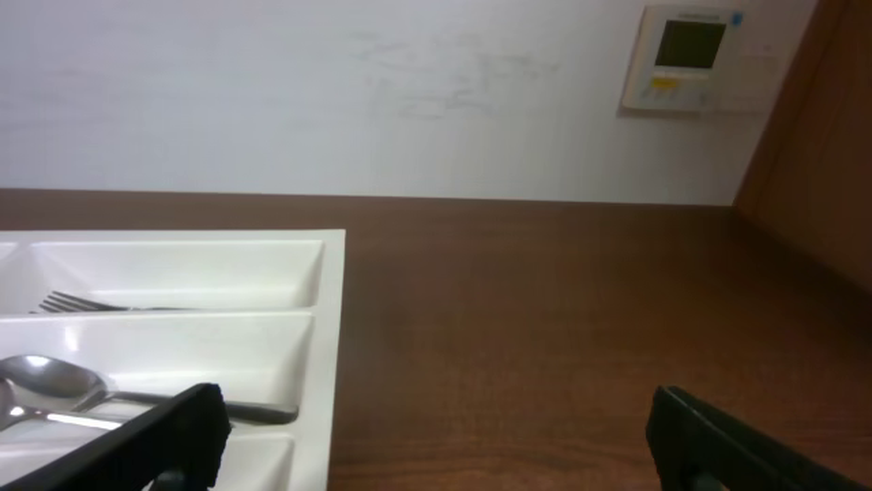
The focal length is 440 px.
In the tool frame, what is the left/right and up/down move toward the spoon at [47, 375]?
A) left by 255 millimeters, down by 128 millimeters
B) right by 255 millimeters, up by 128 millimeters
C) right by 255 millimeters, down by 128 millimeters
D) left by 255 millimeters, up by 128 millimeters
A
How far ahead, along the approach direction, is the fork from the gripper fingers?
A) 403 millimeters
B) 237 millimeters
B
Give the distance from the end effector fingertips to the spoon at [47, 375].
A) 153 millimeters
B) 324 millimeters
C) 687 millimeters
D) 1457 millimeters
B
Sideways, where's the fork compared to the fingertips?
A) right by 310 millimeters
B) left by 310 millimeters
B
